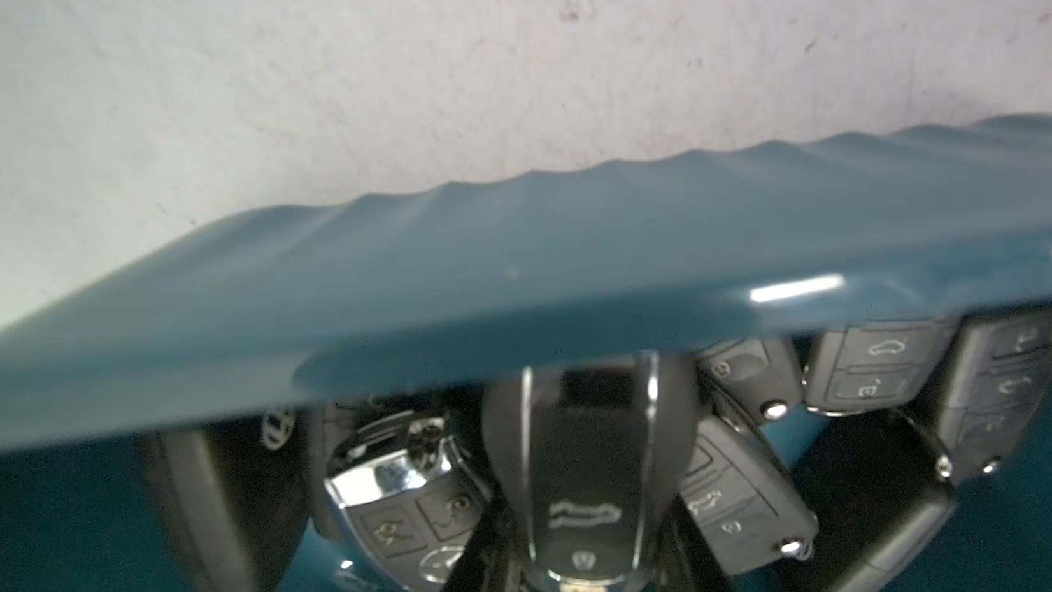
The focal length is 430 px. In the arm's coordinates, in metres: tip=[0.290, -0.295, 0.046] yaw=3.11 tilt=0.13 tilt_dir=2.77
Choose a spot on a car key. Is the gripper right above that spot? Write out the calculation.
Car key: pixel (872, 364)
Where the gripper would land: (575, 505)
Gap right in the picture ≈ 0.066 m
Gap up in the picture ≈ 0.027 m
Picture right, in the arm's axes = (cos(yaw), sin(yaw)) = (cos(3.11), sin(3.11)) = (-1.000, 0.032)
Picture up, in the arm's axes = (-sin(yaw), cos(yaw)) = (-0.032, -1.000)
Move = gap right * picture right + gap up * picture up = 0.066 * (-1.000, 0.032) + 0.027 * (-0.032, -1.000) = (-0.067, -0.025) m
Target = tip + move = (0.290, -0.295) + (-0.067, -0.025) = (0.223, -0.320) m
Length of the move = sqrt((-0.067)^2 + (-0.025)^2) = 0.072 m
Lined up (within 0.02 m)? 0.072 >= 0.02, so no
